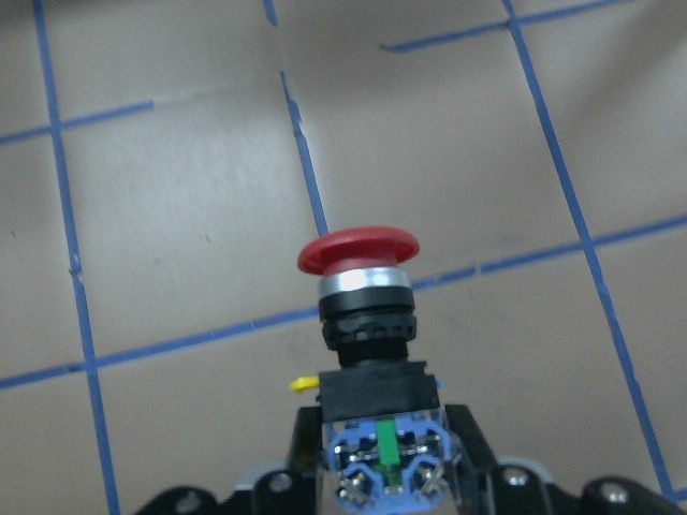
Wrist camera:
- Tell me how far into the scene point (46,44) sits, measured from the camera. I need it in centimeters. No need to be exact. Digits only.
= 52
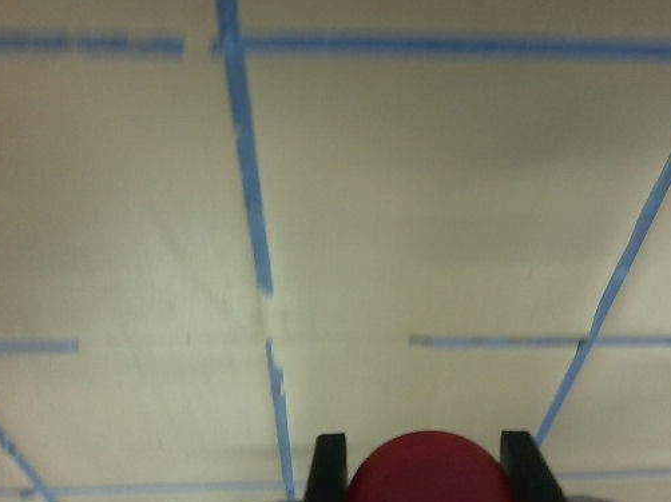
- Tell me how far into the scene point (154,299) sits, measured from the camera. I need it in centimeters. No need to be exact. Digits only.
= 42
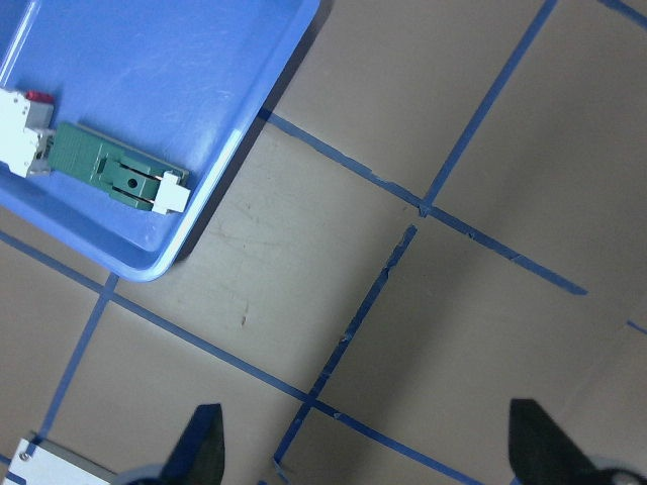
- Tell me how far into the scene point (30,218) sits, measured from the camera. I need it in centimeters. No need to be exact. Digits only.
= 45
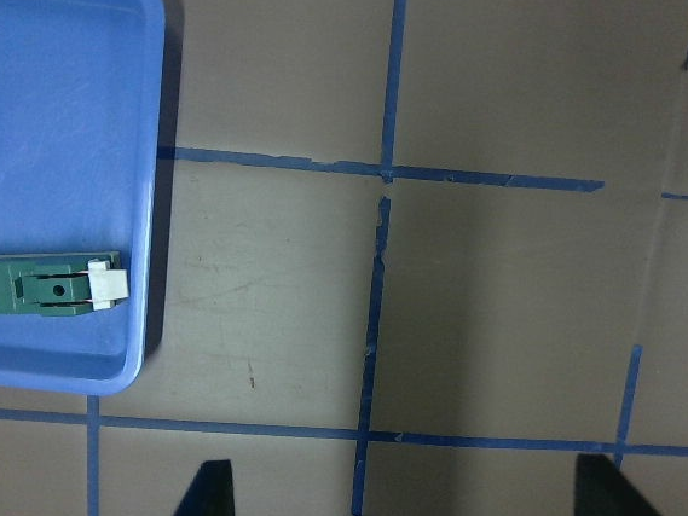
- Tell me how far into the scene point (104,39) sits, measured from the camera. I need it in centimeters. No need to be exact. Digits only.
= 44
